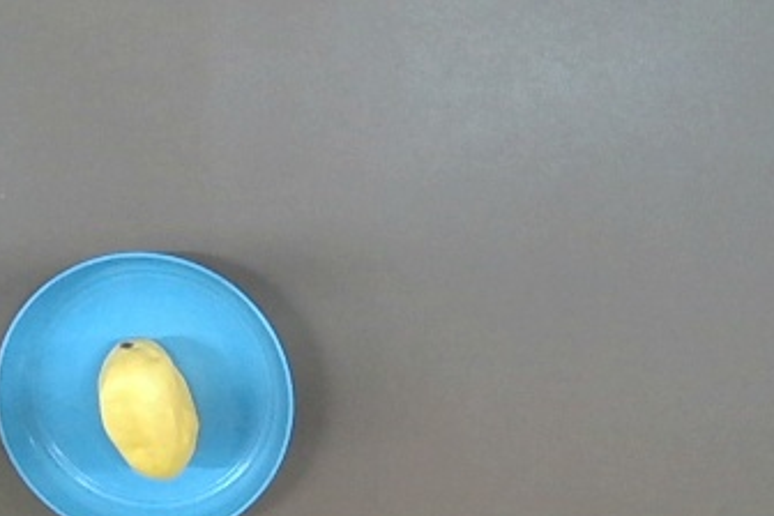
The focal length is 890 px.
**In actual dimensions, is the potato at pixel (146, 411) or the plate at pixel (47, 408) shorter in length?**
the potato

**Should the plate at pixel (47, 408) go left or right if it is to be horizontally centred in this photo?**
right

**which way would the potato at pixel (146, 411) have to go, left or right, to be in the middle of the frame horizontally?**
right

